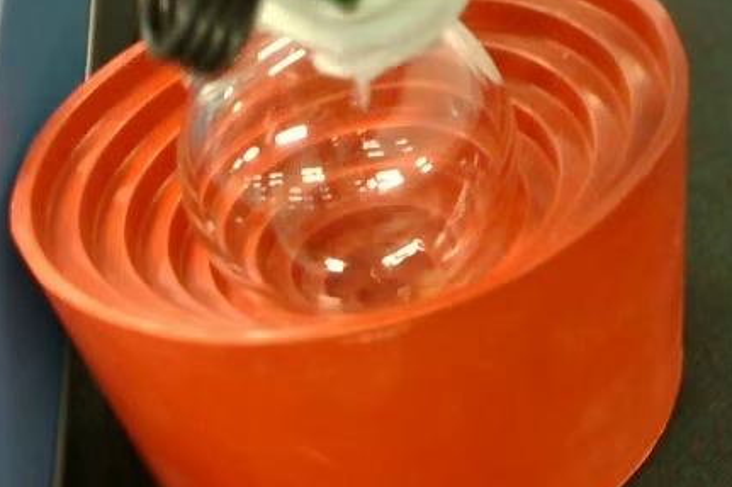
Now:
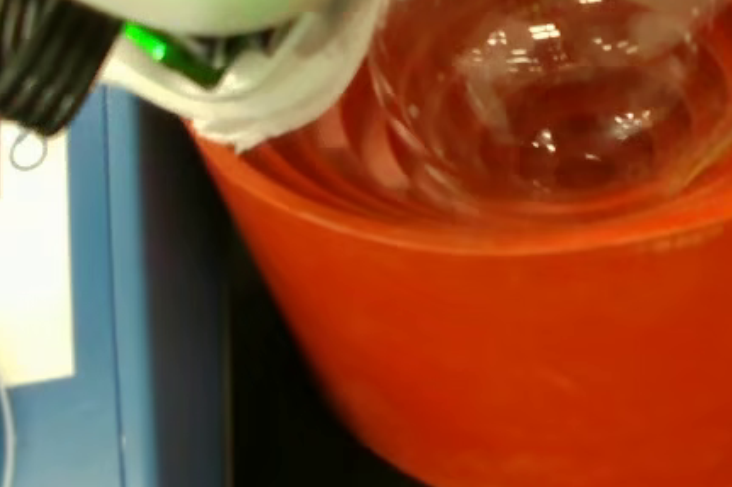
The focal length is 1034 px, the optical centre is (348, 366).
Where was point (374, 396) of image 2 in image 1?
[180, 477]
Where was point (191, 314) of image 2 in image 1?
[20, 406]
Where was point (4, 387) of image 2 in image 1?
out of view
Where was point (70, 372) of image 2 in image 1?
out of view
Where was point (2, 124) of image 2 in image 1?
out of view
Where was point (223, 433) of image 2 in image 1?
out of view
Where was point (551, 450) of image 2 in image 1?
out of view
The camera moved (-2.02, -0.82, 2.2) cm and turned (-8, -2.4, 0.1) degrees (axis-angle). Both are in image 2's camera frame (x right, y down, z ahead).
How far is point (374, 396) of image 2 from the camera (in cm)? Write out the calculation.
Match in image 1: (180, 477)
Lens distortion: small
Corrected for the turn = (180, 477) rotated by (8, 2.4, -0.1) degrees = (225, 332)
Disparity in x = 225 - 374 = -149 px
Pixels from centre = 225 - 348 = -123 px
Depth = (focal length * move right - pixels from centre * move ahead) / disparity = (1034 * (-2.02) - (-123) * 2.2) / (-149) = (-2088.68 - (-270.6)) / (-149) = -1818.08 / (-149) = 12.2 cm
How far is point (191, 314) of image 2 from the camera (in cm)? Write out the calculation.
Match in image 1: (20, 406)
Lens distortion: small
Corrected for the turn = (20, 406) rotated by (8, 2.4, -0.1) degrees = (66, 262)
Disparity in x = 66 - 191 = -125 px
Pixels from centre = 66 - 348 = -282 px
Depth = (focal length * move right - pixels from centre * move ahead) / disparity = (1034 * (-2.02) - (-282) * 2.2) / (-125) = (-2088.68 - (-620.4)) / (-125) = -1468.28 / (-125) = 11.7 cm
